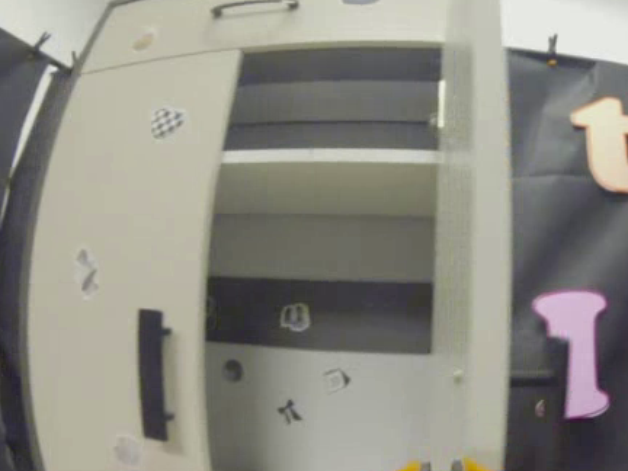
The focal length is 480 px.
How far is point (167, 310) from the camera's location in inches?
17.93

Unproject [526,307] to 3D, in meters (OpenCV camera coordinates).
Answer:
(0.427, 0.163, 0.862)

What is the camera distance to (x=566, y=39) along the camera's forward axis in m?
1.039

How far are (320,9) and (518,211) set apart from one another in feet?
2.140

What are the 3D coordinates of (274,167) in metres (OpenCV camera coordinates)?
(-0.044, -0.081, 0.494)

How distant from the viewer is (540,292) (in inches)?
34.09

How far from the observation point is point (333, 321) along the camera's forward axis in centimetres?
65.8

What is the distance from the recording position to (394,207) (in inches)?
24.58

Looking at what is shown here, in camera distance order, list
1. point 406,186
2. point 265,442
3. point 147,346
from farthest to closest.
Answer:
point 265,442
point 406,186
point 147,346

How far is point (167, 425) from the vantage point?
17.15 inches

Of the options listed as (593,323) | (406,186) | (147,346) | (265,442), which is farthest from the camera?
(593,323)

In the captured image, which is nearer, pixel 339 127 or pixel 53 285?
pixel 53 285

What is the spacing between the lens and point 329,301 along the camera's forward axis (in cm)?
66.6

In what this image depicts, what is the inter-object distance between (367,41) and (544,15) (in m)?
0.950

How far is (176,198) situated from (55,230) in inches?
6.92

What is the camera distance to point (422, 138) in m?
0.675

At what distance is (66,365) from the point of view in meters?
0.472

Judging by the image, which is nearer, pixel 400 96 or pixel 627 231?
pixel 400 96

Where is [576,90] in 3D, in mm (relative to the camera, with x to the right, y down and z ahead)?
(620, -431, 979)

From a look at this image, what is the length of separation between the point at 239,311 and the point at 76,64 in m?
0.490

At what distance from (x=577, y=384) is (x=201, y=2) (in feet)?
3.321

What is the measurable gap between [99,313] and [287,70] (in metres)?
0.386
